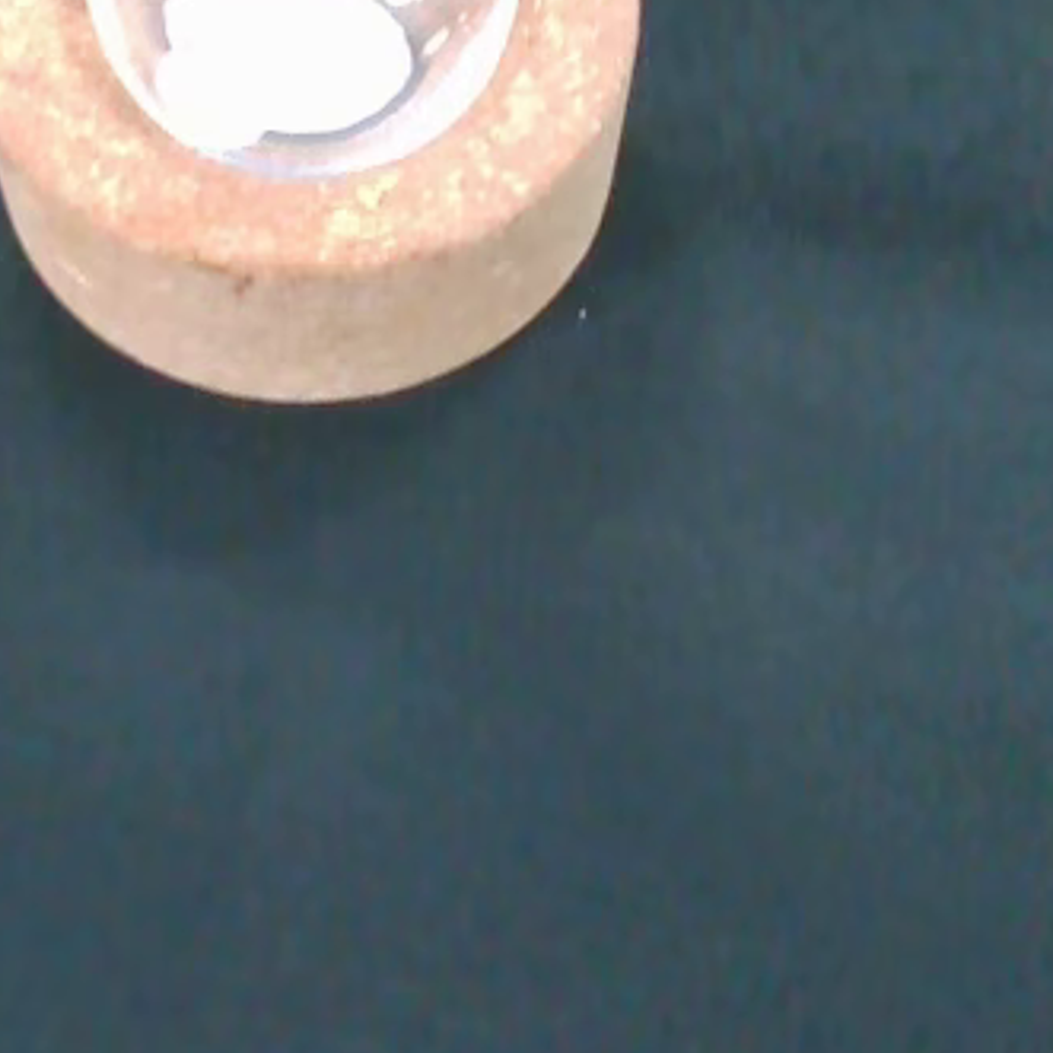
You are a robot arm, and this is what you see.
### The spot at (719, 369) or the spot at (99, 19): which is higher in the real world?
The spot at (99, 19).

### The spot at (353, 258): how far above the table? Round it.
3cm.

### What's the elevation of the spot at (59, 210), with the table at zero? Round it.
3cm.

